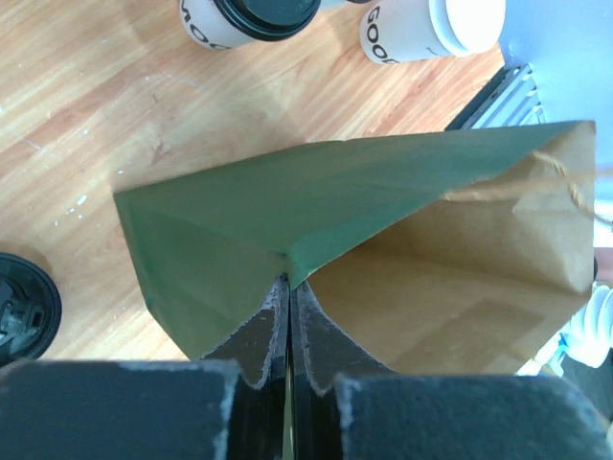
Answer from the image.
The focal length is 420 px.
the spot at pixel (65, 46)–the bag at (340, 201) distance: 26.9 centimeters.
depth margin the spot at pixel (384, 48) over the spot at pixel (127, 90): 11.4 centimeters.
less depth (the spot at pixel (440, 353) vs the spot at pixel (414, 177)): The spot at pixel (414, 177).
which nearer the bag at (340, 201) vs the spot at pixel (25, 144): The bag at (340, 201).
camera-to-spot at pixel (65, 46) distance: 31.0 centimeters.
